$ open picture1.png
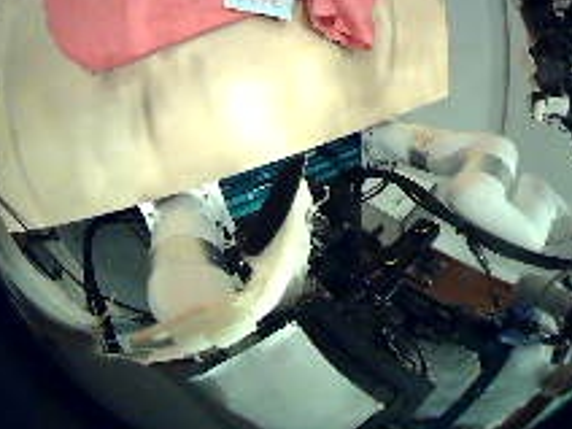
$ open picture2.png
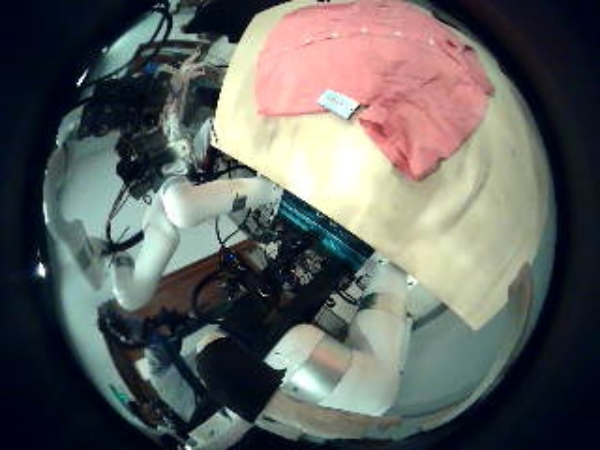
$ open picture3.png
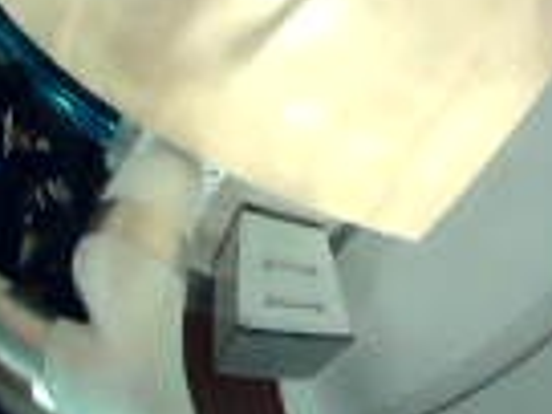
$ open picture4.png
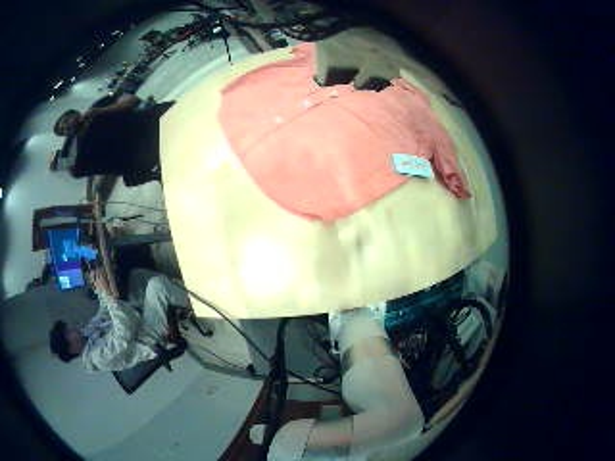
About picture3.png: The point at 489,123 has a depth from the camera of 31.4 cm.
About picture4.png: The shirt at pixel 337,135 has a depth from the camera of 18.4 cm.
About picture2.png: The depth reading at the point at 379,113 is 17.0 cm.
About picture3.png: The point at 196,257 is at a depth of 174.8 cm.
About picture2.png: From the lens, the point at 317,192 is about 33.1 cm away.
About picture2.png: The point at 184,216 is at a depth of 25.7 cm.
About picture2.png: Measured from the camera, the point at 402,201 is 22.4 cm away.
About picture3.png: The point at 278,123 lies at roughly 31.4 cm from the camera.
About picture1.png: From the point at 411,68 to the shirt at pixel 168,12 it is 51.6 cm.
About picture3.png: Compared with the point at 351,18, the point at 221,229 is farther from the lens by 135.2 cm.
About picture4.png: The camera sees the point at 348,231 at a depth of 22.0 cm.
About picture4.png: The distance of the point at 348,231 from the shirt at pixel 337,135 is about 18.1 cm.
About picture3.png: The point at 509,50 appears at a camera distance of 24.1 cm.
